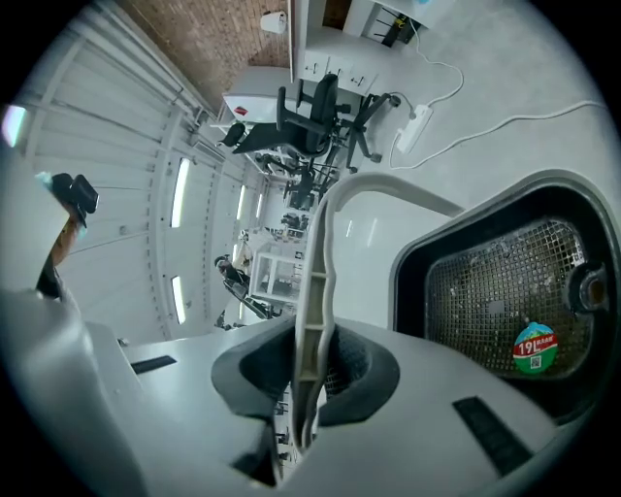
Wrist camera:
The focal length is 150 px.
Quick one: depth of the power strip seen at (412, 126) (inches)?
16.6 inches
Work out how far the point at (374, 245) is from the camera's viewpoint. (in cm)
70.6 centimetres
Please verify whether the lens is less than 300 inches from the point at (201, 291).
yep
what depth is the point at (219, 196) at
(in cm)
360.4 centimetres
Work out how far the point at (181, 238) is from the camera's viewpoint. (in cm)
268.5 centimetres
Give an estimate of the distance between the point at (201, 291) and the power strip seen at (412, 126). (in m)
5.372 metres
